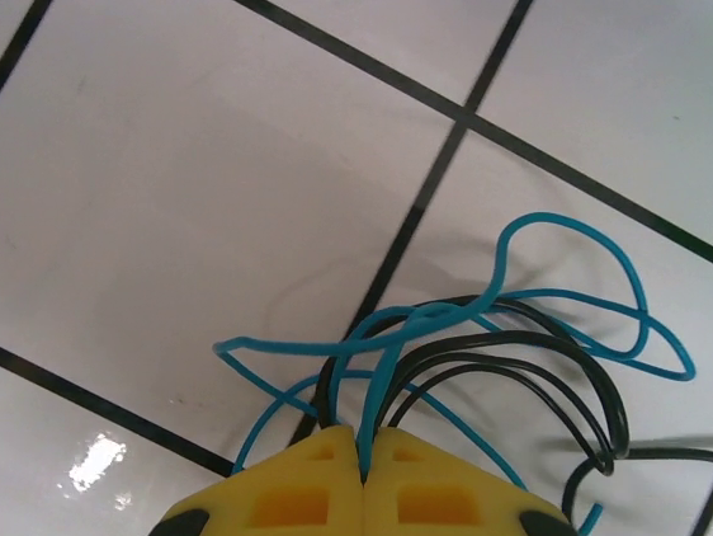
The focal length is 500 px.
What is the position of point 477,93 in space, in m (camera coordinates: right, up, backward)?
(0.030, 0.043, -0.123)

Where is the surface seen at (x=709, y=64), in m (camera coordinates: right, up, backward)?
(0.090, 0.052, -0.127)

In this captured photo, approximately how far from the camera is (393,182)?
0.396ft

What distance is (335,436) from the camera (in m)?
0.087

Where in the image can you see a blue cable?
(385, 371)

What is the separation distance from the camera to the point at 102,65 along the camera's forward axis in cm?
11.7

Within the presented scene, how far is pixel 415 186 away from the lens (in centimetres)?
12.1

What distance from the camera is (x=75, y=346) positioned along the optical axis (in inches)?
4.50

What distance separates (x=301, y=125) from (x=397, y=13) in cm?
3.6

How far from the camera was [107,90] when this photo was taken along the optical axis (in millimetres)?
117

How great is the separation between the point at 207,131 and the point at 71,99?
0.032 m

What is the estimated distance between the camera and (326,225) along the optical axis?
11.9 centimetres

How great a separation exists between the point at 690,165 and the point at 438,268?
0.231 ft

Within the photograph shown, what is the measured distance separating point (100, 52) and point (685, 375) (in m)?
0.162

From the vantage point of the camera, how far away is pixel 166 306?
0.381 feet
